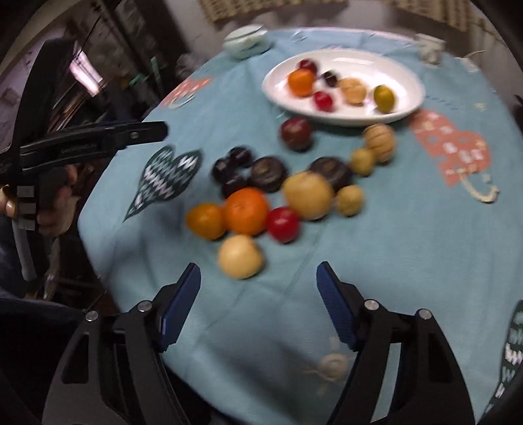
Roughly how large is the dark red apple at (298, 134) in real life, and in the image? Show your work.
True size ≈ 3.6 cm
Edge pixels: (279, 134), (312, 134)
Size in the image = 312 - 279 = 33 px
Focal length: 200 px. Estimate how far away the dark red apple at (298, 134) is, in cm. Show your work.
Depth = focal length · true size / size in the image = 200 · 3.6 / 33 = 21.8 cm
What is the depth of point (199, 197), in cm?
23.6
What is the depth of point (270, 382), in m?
0.123
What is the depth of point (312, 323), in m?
0.141
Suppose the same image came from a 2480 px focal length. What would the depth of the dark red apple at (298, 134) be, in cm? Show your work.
Depth = focal length · true size / size in the image = 2480 · 3.6 / 33 = 270.5 cm
